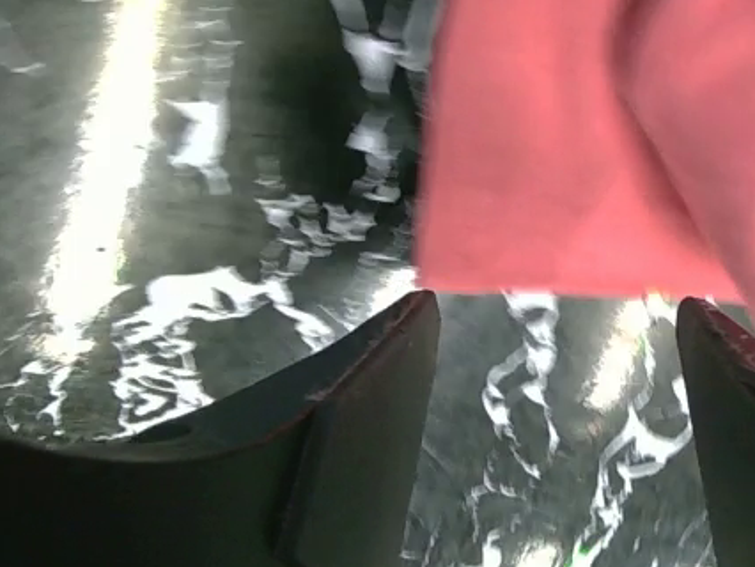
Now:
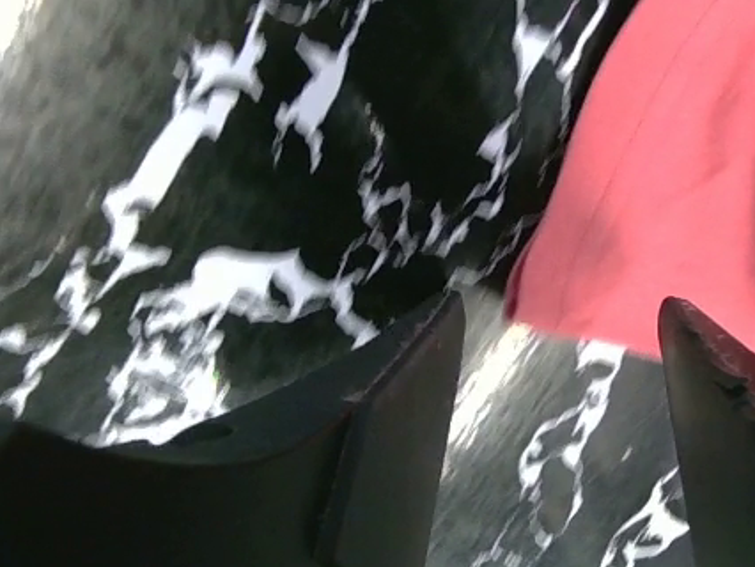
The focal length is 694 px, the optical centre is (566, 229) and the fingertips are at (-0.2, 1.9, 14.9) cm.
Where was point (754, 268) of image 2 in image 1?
[645, 192]
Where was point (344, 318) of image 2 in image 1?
[285, 308]
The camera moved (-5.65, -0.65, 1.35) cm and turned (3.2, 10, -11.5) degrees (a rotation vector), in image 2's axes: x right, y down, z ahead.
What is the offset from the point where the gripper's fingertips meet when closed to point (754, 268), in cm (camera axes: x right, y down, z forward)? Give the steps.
Same point in image 1: (645, 192)
Lens distortion: small
Corrected for the turn = (645, 192) rotated by (-3.2, -10, 11.5) degrees = (526, 235)
Parallax in x = 526 - 754 = -228 px
Pixels from centre = 526 - 566 = -40 px
Depth = (focal length · move right - pixels from centre · move ahead) / parallax = (694 · (-5.65) - (-40) · 1.35) / (-228) = (-3921.1 - (-54)) / (-228) = -3867.1 / (-228) = 17.0 cm
Right of the camera = (x - centre x) · depth / focal length = (754 - 566) · 17.0 / 694 = 4.6 cm
Down from the camera = (y - centre y) · depth / focal length = (268 - 229) · 17.0 / 694 = 1.0 cm
Offset = (right, down, depth) - fingertips = (4.6, 1.0, 17.0) - (-0.2, 1.9, 14.9) = (4.8, -0.9, 2.1) cm
Would closing now pinch that exact spot? no
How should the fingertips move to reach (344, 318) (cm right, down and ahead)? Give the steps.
Same point in image 1: (285, 308)
Lens distortion: small
Corrected for the turn = (285, 308) rotated by (-3.2, -10, 11.5) degrees = (114, 280)
Parallax in x = 114 - 344 = -230 px
Pixels from centre = 114 - 566 = -452 px
Depth = (focal length · move right - pixels from centre · move ahead) / parallax = (694 · (-5.65) - (-452) · 1.35) / (-230) = (-3921.1 - (-610.2)) / (-230) = -3310.9 / (-230) = 14.4 cm
Right of the camera = (x - centre x) · depth / focal length = (344 - 566) · 14.4 / 694 = -4.6 cm
Down from the camera = (y - centre y) · depth / focal length = (318 - 229) · 14.4 / 694 = 1.8 cm
Offset = (right, down, depth) - fingertips = (-4.6, 1.8, 14.4) - (-0.2, 1.9, 14.9) = (-4.4, -0.1, -0.5) cm
Would closing now pinch that exact spot? maybe
